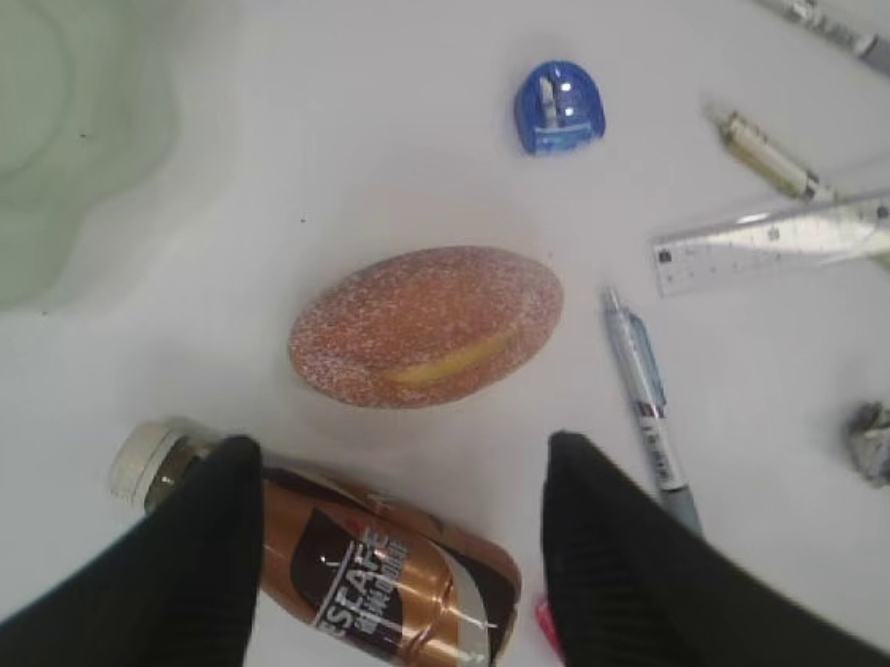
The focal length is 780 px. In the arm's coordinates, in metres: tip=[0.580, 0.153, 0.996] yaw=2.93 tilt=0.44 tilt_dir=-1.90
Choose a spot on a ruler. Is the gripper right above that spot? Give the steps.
Ruler: pixel (852, 228)
Spot straight below the gripper: (370, 397)
Offset right in the picture ≈ 0.219 m
Offset up in the picture ≈ 0.076 m
Picture right, in the arm's axes = (cos(yaw), sin(yaw)) = (cos(2.93), sin(2.93)) = (-0.978, 0.210)
Picture up, in the arm's axes = (-sin(yaw), cos(yaw)) = (-0.210, -0.978)
Move = offset right × picture right + offset up × picture up = 0.219 × (-0.978, 0.210) + 0.076 × (-0.210, -0.978) = (-0.230, -0.028) m
Goal = tip + move = (0.580, 0.153) + (-0.230, -0.028) = (0.350, 0.125) m
Length of the move = √((-0.230)² + (-0.028)²) = 0.232 m
Lined up (within 0.02 m)? 0.232 ≥ 0.02, so no
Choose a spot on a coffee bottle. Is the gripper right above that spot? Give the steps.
Coffee bottle: pixel (369, 569)
Spot straight below the gripper: (370, 397)
Offset right in the picture ≈ 0.000 m
Offset up in the picture ≈ -0.062 m
Picture right, in the arm's axes = (cos(yaw), sin(yaw)) = (cos(2.93), sin(2.93)) = (-0.978, 0.210)
Picture up, in the arm's axes = (-sin(yaw), cos(yaw)) = (-0.210, -0.978)
Move = offset right × picture right + offset up × picture up = 0.000 × (-0.978, 0.210) + (-0.062) × (-0.210, -0.978) = (0.013, 0.061) m
Goal = tip + move = (0.580, 0.153) + (0.013, 0.061) = (0.593, 0.214) m
Length of the move = √(0.013² + 0.061²) = 0.062 m
Lined up (within 0.02 m)? 0.062 ≥ 0.02, so no
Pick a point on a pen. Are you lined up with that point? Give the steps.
Pen: pixel (627, 331)
Spot straight below the gripper: (370, 397)
Offset right in the picture ≈ 0.116 m
Offset up in the picture ≈ 0.028 m
Picture right, in the arm's axes = (cos(yaw), sin(yaw)) = (cos(2.93), sin(2.93)) = (-0.978, 0.210)
Picture up, in the arm's axes = (-sin(yaw), cos(yaw)) = (-0.210, -0.978)
Move = offset right × picture right + offset up × picture up = 0.116 × (-0.978, 0.210) + 0.028 × (-0.210, -0.978) = (-0.119, -0.003) m
Goal = tip + move = (0.580, 0.153) + (-0.119, -0.003) = (0.461, 0.150) m
Length of the move = √((-0.119)² + (-0.003)²) = 0.119 m
Lined up (within 0.02 m)? 0.119 ≥ 0.02, so no
